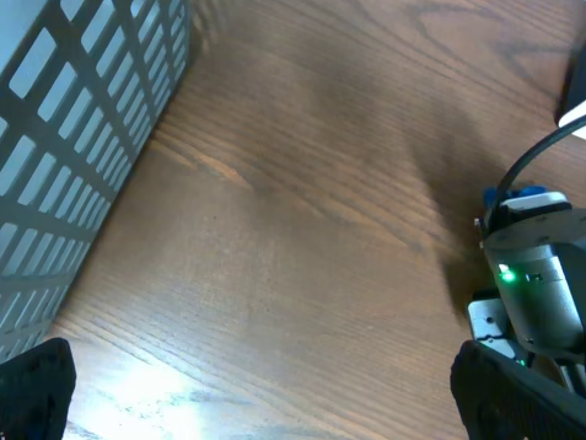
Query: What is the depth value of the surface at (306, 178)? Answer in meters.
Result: The depth is 0.390 m.
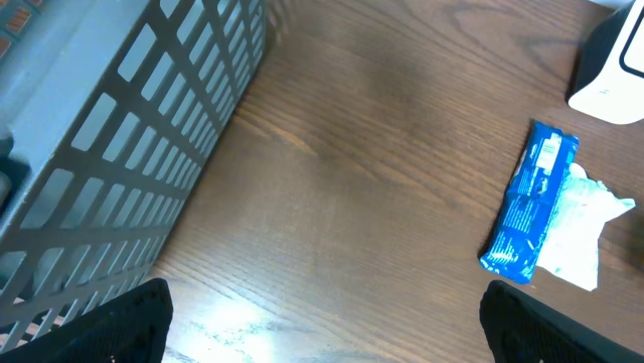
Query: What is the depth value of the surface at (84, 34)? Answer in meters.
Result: The depth is 0.350 m.
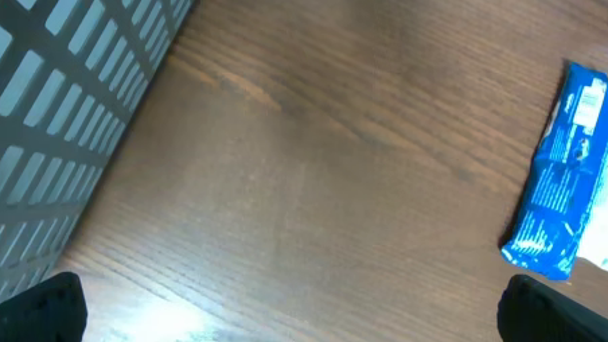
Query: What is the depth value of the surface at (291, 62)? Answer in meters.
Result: The depth is 0.382 m.
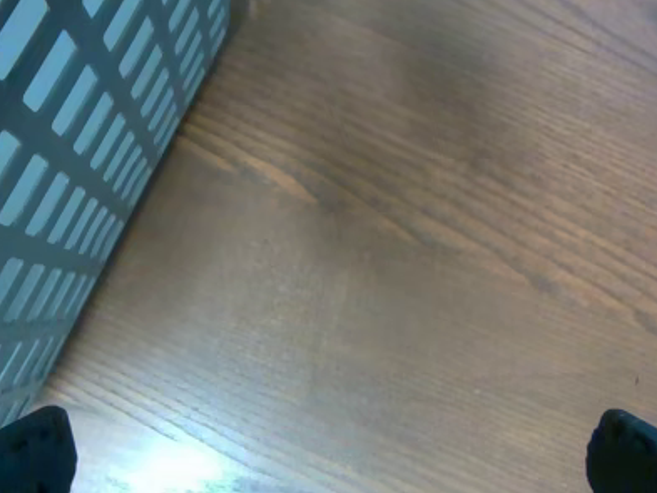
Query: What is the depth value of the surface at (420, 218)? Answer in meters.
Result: The depth is 0.390 m.
